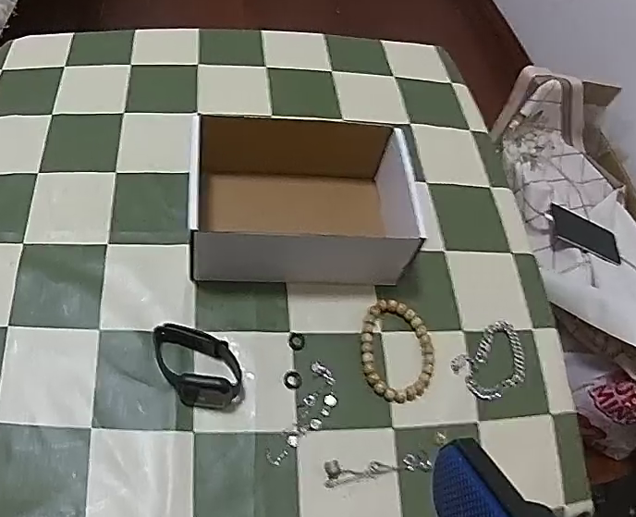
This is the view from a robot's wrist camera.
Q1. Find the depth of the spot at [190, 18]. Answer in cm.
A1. 134.9

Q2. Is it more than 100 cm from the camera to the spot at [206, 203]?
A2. No

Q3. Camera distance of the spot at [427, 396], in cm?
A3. 44.3

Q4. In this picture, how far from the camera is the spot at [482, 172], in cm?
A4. 58.9

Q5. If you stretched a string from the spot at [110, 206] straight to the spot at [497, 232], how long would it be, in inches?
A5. 14.6

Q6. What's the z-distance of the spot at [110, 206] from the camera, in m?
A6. 0.477

